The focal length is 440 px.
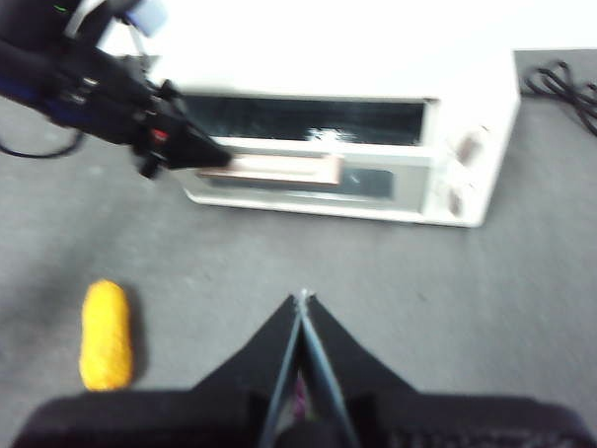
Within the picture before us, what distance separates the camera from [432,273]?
1.649 feet

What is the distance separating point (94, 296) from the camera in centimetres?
48.5

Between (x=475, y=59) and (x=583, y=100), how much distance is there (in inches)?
13.61

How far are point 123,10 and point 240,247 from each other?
29.7cm

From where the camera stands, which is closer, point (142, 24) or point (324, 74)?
point (142, 24)

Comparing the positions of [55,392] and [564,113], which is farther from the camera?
[564,113]

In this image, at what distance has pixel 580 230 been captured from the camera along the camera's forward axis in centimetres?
51.8

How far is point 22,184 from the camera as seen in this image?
0.670 meters

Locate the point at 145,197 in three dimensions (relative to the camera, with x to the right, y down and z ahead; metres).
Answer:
(-0.214, -0.037, 0.627)

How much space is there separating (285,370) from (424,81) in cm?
36.4

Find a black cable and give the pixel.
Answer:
(563, 87)

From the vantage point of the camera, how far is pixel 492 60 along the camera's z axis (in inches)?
16.04

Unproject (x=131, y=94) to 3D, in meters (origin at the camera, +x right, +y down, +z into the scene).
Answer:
(-0.137, -0.107, 0.369)

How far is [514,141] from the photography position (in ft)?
2.051

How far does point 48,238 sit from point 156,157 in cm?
28.1

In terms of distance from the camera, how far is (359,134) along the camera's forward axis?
1.543 ft

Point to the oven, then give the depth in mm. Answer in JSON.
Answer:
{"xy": [475, 131], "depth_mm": 405}

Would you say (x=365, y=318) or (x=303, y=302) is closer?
(x=303, y=302)

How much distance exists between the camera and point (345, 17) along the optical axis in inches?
19.37
